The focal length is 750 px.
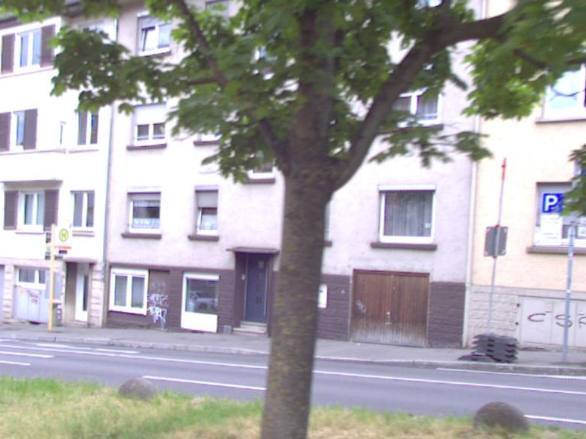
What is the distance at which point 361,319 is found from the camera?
20.7 m

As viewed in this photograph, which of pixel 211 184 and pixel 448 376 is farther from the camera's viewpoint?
pixel 211 184

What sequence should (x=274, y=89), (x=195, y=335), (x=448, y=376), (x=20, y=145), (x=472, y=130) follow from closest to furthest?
(x=274, y=89)
(x=472, y=130)
(x=448, y=376)
(x=195, y=335)
(x=20, y=145)

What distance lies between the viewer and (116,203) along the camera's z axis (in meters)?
25.8

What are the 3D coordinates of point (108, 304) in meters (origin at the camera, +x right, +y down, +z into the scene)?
(-6.46, 2.88, 25.68)

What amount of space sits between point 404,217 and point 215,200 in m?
6.16

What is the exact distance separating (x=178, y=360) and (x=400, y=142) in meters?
12.0

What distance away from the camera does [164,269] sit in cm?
2428

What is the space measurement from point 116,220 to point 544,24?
23947 mm

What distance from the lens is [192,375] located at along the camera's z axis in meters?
12.4

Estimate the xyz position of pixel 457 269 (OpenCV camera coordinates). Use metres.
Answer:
(4.03, 1.23, 19.38)

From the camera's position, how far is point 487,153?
4495mm

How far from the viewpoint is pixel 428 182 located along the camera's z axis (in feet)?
65.4

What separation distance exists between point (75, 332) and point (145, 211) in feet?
16.9

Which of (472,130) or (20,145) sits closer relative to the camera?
(472,130)

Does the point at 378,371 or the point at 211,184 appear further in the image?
the point at 211,184

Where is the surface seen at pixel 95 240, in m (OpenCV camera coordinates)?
(-7.04, 0.72, 26.19)

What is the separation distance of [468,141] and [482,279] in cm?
1520

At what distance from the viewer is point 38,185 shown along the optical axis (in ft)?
92.0

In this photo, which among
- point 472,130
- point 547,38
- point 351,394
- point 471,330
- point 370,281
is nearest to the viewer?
point 547,38

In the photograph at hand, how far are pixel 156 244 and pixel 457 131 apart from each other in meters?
20.9

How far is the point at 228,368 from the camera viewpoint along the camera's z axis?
14.3 meters

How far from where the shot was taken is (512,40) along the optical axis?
3.01 m
